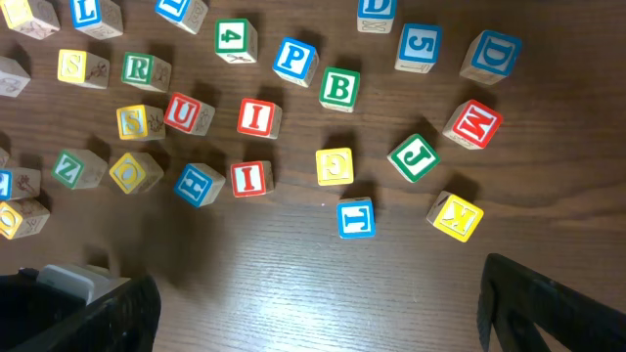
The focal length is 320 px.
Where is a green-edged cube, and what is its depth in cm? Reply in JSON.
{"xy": [414, 157], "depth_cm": 25.9}
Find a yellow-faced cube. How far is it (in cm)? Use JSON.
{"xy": [335, 174], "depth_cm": 27.0}
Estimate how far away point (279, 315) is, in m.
0.315
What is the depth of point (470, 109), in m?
0.251
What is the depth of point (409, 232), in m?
0.292
